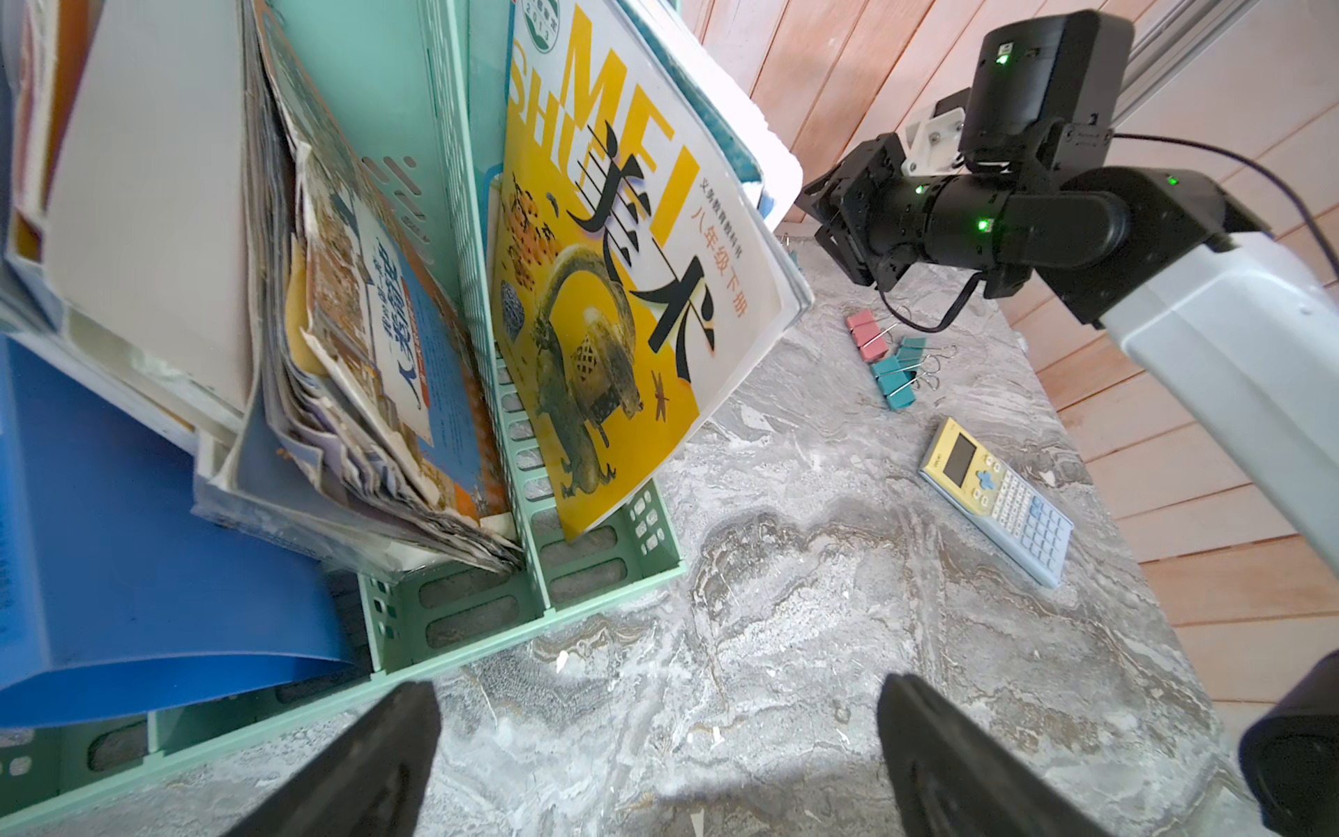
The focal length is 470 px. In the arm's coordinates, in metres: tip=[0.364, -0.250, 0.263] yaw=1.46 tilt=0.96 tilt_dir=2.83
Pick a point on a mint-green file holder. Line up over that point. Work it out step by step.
Mint-green file holder: pixel (593, 572)
Where the gripper would land: (553, 685)
Error right in the picture: about 0.022 m
Error up in the picture: about 0.068 m
Picture right, in the arm's axes = (cos(yaw), sin(yaw)) = (cos(1.46), sin(1.46)) = (0.111, 0.994)
Picture up, in the arm's axes = (-sin(yaw), cos(yaw)) = (-0.994, 0.111)
Move = error right * picture right + error up * picture up = 0.022 * (0.111, 0.994) + 0.068 * (-0.994, 0.111) = (-0.065, 0.029) m
New position = tip + move = (0.364, -0.250) + (-0.065, 0.029) = (0.299, -0.221) m
Distance to move = sqrt((-0.065)^2 + 0.029^2) = 0.071 m
Lined up to begin with (within 0.02 m)? 0.071 >= 0.02, so no
